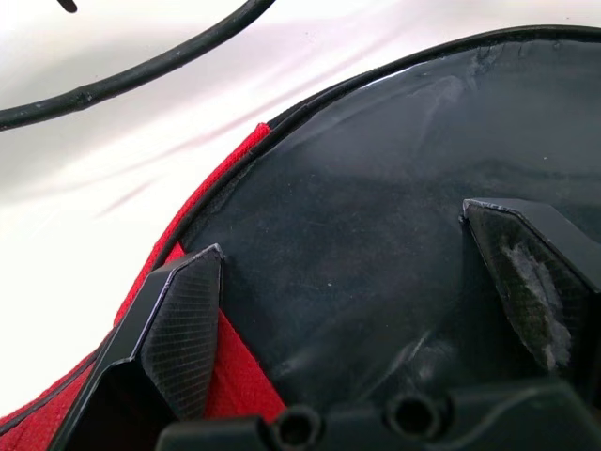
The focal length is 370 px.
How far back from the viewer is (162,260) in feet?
0.321

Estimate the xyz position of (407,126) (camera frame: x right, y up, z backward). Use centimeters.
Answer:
(3.4, 3.0, -11.2)

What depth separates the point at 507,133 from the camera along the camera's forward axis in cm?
10.7

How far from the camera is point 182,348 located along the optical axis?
70mm

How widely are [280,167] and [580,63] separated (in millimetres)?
98

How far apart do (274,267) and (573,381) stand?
0.215 feet

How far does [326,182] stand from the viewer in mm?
107

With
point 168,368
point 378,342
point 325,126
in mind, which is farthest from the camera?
point 325,126

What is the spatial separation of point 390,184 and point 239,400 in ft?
0.224

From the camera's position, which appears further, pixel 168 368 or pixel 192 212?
pixel 192 212

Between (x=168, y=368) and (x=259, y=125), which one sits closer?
(x=168, y=368)

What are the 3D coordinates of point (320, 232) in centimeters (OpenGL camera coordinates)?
(0.7, -0.2, -10.1)

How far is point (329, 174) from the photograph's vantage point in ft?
0.353

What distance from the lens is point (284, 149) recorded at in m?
0.112

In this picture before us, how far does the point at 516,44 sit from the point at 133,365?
0.462 ft

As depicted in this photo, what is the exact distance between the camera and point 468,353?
0.084 meters

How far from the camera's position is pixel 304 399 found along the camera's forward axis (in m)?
0.084

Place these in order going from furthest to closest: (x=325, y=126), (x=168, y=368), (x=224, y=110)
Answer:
(x=224, y=110) → (x=325, y=126) → (x=168, y=368)

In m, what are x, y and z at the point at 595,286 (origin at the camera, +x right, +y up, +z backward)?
(0.045, -0.009, -0.054)

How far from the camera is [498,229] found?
0.080m

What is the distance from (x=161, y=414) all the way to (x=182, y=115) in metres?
0.117

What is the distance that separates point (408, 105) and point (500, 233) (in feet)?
0.177

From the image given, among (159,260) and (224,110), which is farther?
(224,110)
